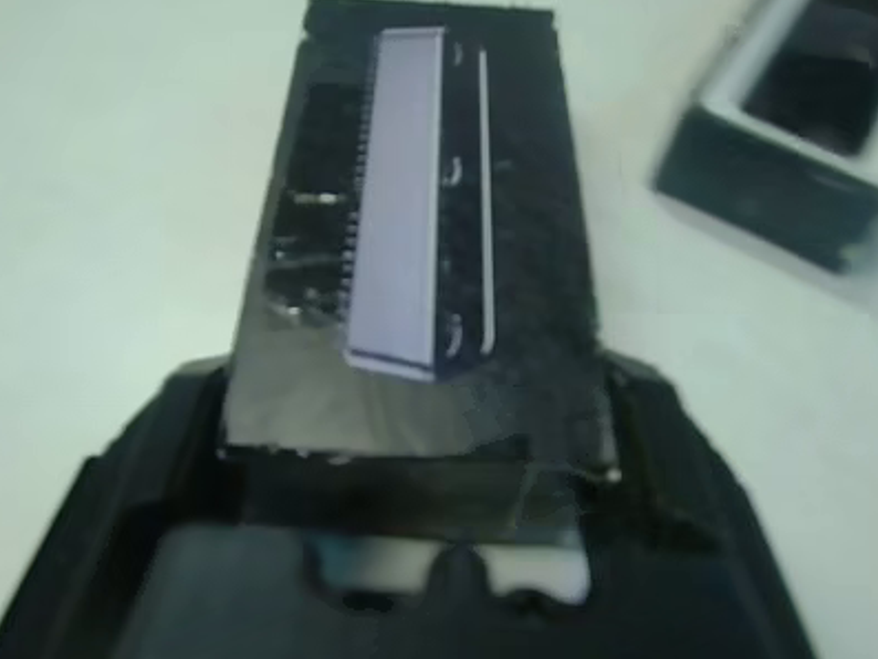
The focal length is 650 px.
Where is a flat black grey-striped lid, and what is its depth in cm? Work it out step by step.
Pixel: (421, 220)
Edge pixels: (261, 224), (588, 244)
Size in the image = sqrt((588 - 261)**2 + (244 - 224)**2) = 328 px
Real size ~ 5.2 cm
Depth = focal length * real size / size in the image = 650 * 5.2 / 328 = 10.3 cm
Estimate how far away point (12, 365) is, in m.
0.127
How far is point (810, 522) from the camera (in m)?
0.121
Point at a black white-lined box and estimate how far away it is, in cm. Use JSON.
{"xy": [814, 91], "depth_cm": 15.0}
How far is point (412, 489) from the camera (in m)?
0.091
